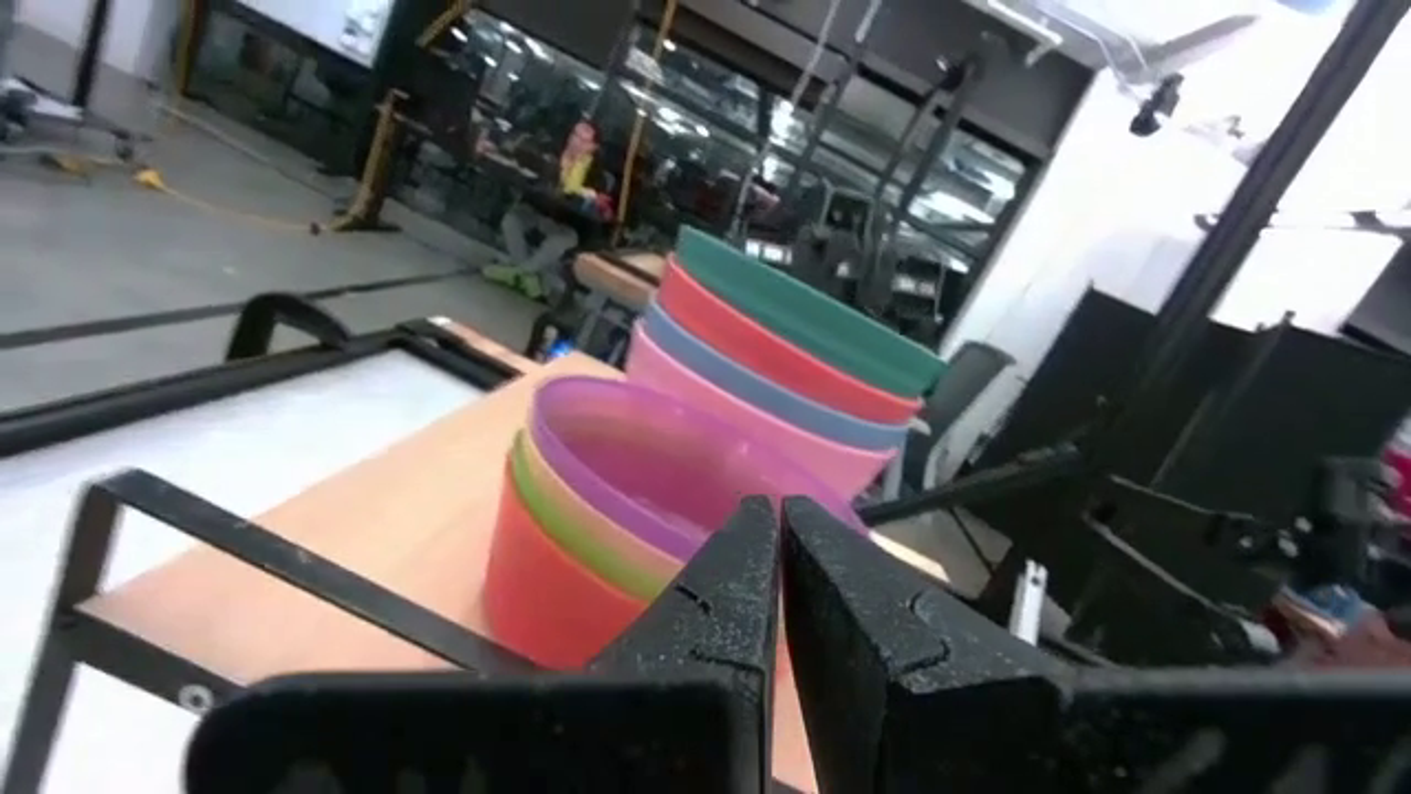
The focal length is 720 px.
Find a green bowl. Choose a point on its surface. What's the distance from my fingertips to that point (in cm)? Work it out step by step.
Where the fingertips would meet: pixel (777, 529), depth ≈ 11.0 cm
Green bowl: pixel (825, 327), depth ≈ 31.4 cm
Ahead = object depth - fingertip depth = 31.4 - 11.0 = 20.4 cm
Right of the fingertips ≈ 4.0 cm
Down from the fingertips ≈ -5.3 cm
Distance = sqrt(ahead^2 + right^2 + down^2) = sqrt(20.4^2 + 4.0^2 + (-5.3)^2) = 21.5 cm
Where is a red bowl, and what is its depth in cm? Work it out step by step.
Pixel: (697, 309)
Opposite edges: (661, 282), (898, 422)
Size in the image = sqrt((898 - 661)^2 + (422 - 282)^2) = 275 px
Physical size ≈ 12.9 cm
Distance from the camera = focal length * physical size / size in the image = 720 * 12.9 / 275 = 33.8 cm
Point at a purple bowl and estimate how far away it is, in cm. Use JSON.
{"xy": [658, 464], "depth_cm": 27.8}
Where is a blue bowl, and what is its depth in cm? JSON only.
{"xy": [733, 376], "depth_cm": 31.5}
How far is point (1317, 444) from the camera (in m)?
2.981
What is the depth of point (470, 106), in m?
4.542
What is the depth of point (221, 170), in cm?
454.0
